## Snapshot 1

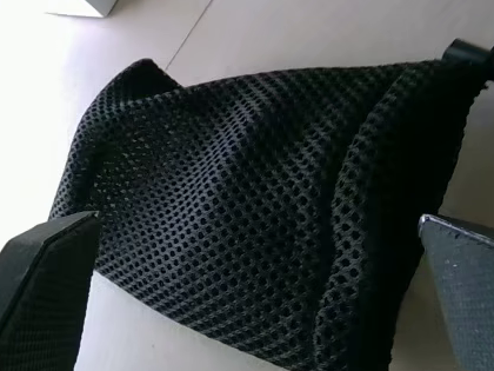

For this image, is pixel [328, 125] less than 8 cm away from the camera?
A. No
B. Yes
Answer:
A. No
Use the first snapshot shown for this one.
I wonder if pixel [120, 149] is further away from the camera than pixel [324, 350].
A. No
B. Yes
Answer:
B. Yes
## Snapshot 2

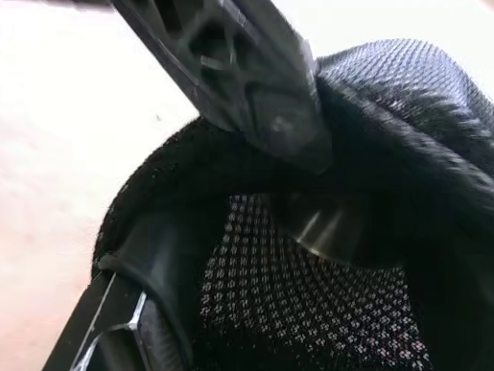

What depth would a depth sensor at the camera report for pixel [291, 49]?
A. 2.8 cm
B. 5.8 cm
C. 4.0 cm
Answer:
B. 5.8 cm
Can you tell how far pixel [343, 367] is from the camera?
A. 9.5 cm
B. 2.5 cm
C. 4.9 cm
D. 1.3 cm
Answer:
A. 9.5 cm
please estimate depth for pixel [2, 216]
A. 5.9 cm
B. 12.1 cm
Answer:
B. 12.1 cm
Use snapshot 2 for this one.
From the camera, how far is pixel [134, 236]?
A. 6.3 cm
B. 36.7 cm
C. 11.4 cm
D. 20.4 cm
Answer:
A. 6.3 cm
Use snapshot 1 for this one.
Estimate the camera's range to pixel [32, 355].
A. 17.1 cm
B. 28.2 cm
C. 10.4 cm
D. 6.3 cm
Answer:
D. 6.3 cm
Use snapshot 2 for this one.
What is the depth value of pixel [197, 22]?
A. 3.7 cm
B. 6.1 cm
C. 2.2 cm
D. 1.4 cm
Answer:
B. 6.1 cm
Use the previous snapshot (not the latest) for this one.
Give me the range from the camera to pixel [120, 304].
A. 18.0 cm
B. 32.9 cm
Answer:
A. 18.0 cm
